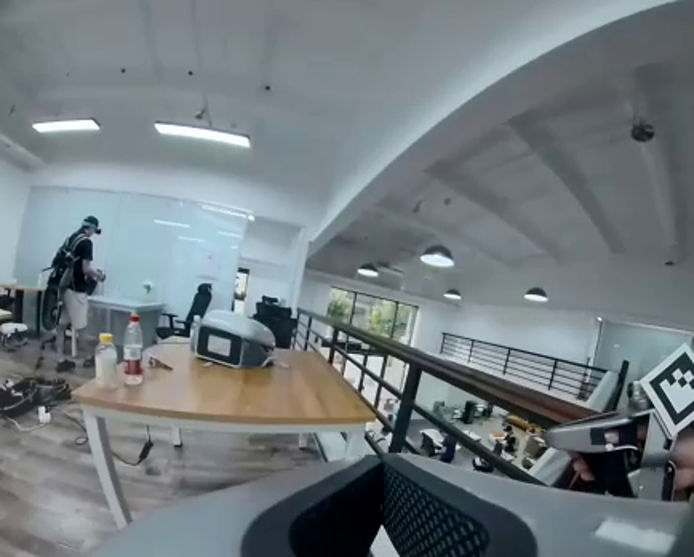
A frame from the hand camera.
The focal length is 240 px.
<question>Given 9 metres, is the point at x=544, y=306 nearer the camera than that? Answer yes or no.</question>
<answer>Yes.</answer>
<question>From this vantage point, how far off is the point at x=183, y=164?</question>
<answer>3.65 metres.</answer>
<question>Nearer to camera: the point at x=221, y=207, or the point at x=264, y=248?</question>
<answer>The point at x=221, y=207.</answer>
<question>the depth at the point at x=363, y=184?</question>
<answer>2.12 metres.</answer>
